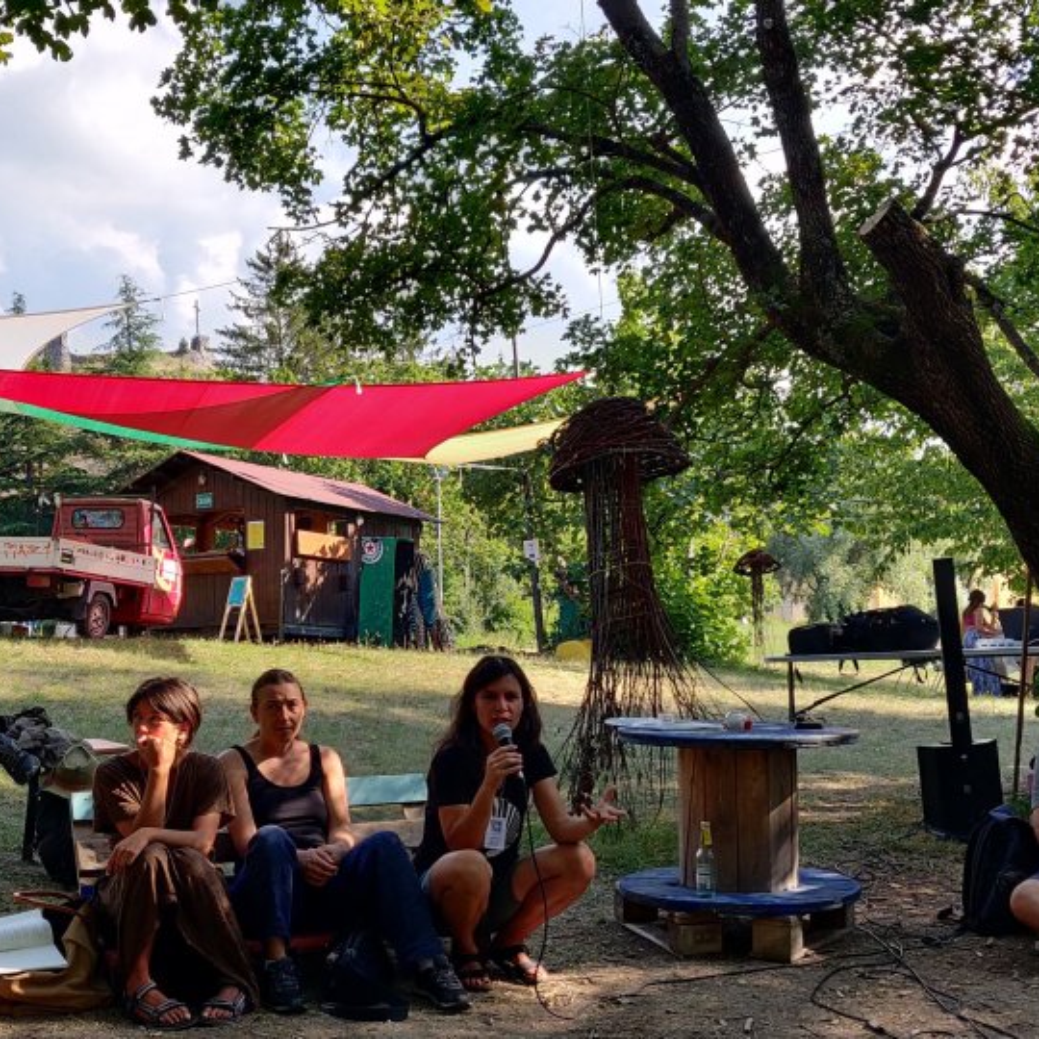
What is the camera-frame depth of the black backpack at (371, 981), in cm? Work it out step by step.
Edge pixels: (361, 931), (361, 1021)
Actual size across the line of sight ≈ 22.8 cm
Size in pixels = 1021 − 931 = 90 px
Focal length ≈ 1380 px
Depth = focal length × actual size / size in pixels = 1380 × 22.8 / 90 = 349.6 cm
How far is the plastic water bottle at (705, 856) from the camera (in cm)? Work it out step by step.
Edge pixels: (705, 821), (705, 891)
Actual size across the line of sight ≈ 22.4 cm
Size in pixels = 891 − 821 = 70 px
Depth = focal length × actual size / size in pixels = 1380 × 22.4 / 70 = 441.6 cm
